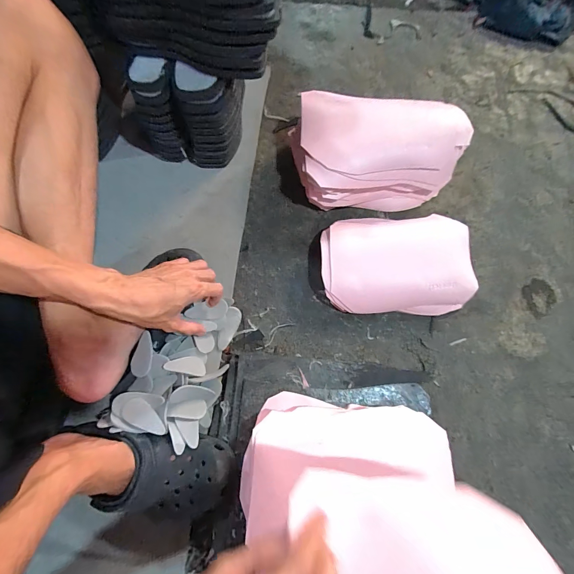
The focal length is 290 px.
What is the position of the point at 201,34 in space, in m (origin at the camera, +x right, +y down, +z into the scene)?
(-0.122, -0.361, 0.421)

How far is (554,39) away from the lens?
0.707 metres

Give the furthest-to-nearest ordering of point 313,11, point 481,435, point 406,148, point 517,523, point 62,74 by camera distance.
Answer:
point 313,11
point 406,148
point 481,435
point 62,74
point 517,523

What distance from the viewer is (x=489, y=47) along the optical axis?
0.720 meters

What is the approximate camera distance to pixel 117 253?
53.3 cm

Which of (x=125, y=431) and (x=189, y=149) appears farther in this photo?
(x=189, y=149)

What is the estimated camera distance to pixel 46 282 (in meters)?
0.323

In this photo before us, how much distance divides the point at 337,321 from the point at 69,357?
1.323ft

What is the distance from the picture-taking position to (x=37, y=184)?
353 mm

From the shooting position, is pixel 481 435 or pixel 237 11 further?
pixel 481 435

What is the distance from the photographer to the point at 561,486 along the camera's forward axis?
456 mm

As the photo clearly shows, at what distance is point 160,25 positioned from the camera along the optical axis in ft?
1.398

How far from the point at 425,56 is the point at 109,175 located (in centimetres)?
75.0

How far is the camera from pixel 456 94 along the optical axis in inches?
26.42

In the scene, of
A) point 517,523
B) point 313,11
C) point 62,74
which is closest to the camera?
point 517,523

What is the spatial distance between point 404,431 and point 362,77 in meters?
0.726

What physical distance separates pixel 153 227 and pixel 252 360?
1.047 ft

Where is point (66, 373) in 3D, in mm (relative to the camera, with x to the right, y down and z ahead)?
(-288, 113, 385)

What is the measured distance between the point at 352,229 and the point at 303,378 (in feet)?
0.898

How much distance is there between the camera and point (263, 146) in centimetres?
62.4

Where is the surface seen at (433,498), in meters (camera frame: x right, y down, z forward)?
(0.158, 0.229, 0.319)

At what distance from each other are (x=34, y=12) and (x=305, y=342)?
0.548m
